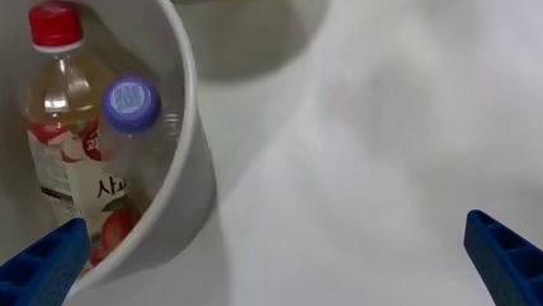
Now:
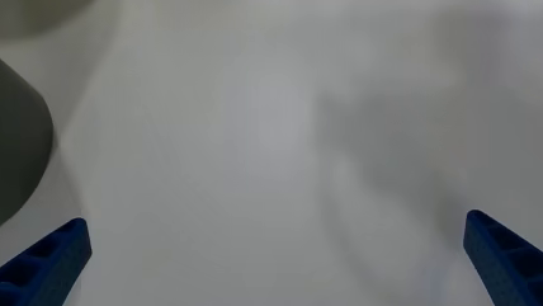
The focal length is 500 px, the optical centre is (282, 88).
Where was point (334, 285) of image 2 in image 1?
out of view
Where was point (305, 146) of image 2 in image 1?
[453, 295]
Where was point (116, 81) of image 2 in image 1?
[286, 161]
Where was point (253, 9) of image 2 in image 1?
[432, 137]
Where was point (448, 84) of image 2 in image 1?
out of view
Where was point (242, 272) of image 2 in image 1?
out of view
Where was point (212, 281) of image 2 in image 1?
out of view
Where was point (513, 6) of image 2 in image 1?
out of view
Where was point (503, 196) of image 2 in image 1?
out of view
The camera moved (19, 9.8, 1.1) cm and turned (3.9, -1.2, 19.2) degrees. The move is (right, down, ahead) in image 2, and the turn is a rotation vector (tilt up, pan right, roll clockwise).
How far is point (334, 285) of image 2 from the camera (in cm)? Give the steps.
Match in image 1: out of view, so can't triangulate
Estimated depth ≈ 35.3 cm
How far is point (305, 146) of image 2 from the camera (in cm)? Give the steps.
Match in image 1: (453, 295)
Lens distortion: small
With the camera's turn undone = (453, 295) rotated by (-3.9, 1.2, -19.2) degrees = (536, 264)
Shift in x = 536 − 305 = 231 px
Pixels from centre = 536 − 282 = 254 px
Depth = (focal length × move right − pixels from centre × move ahead) / shift = (500 × 19 − 254 × 1.1) / 231 = (9500 − 279.4) / 231 = 9220.6 / 231 = 39.9 cm
